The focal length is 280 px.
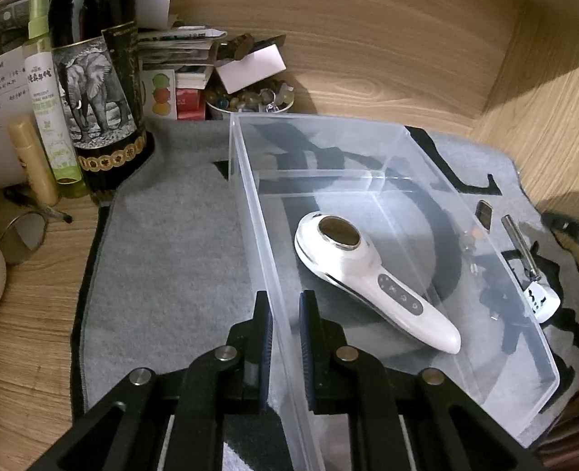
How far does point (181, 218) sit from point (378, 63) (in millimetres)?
356

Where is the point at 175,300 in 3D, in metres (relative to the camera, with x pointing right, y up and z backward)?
(-0.077, -0.044, -0.176)

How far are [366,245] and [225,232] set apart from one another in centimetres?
10.9

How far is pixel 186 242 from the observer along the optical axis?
0.674ft

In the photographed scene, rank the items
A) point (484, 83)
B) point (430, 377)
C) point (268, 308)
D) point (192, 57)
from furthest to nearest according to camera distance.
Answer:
point (484, 83), point (192, 57), point (268, 308), point (430, 377)

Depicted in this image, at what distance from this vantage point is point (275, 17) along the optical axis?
0.277 metres

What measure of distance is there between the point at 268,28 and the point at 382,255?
12.13 inches

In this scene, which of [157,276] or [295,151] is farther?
[295,151]

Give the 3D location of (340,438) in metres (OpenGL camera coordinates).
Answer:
(0.030, -0.121, -0.133)

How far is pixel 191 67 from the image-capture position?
8.70 inches

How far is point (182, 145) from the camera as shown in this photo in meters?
0.256

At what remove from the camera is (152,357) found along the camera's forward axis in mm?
148

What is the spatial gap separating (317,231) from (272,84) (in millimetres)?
229

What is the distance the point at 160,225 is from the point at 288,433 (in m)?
0.176

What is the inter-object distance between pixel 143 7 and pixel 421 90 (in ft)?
1.399

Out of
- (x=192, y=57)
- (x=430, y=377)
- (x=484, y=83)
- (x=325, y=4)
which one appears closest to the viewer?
(x=430, y=377)

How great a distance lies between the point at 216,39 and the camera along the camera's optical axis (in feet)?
0.679

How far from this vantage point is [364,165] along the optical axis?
0.862 ft

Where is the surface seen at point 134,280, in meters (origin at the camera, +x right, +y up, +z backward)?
(-0.112, -0.033, -0.178)

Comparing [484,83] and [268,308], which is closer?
[268,308]

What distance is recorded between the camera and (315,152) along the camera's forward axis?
23.9cm

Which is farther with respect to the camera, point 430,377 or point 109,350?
point 109,350

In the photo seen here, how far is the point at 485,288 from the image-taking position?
0.530 ft
